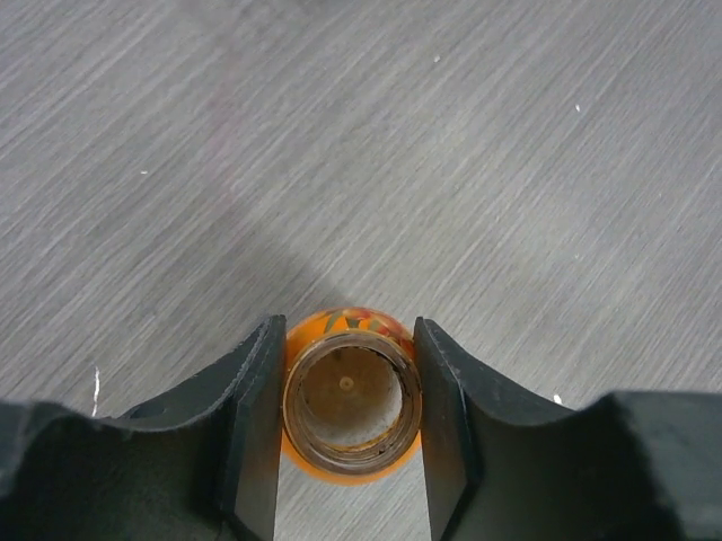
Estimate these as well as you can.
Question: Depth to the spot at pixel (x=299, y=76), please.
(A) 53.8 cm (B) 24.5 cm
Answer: B

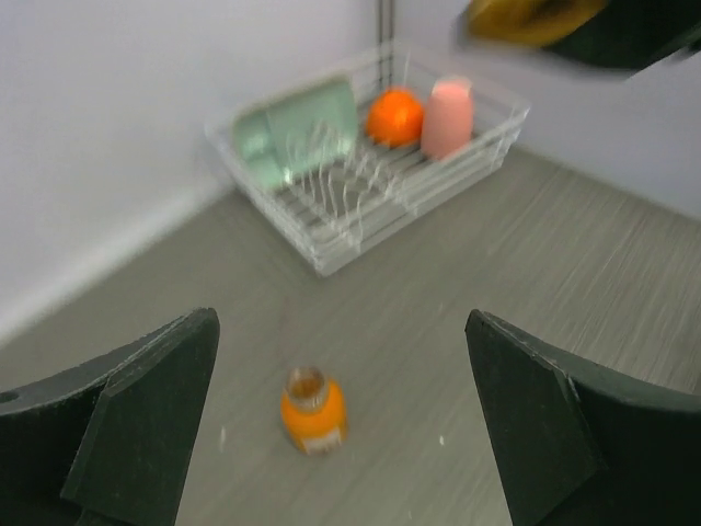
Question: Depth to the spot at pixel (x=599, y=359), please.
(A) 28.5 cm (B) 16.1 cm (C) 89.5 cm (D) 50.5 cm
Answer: D

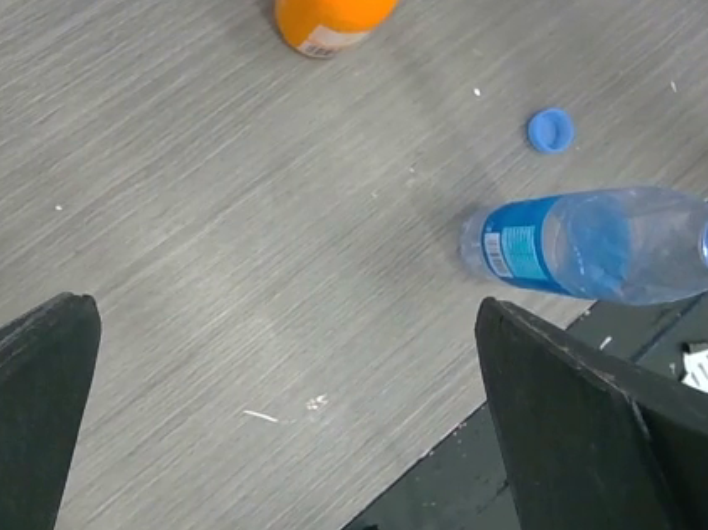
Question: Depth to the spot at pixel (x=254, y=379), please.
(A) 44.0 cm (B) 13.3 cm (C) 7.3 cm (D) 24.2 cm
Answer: A

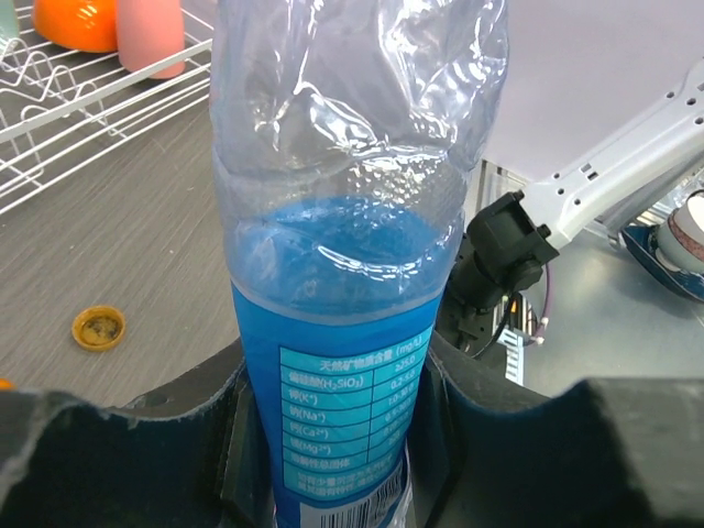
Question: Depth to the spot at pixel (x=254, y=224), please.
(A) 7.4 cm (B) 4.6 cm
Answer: A

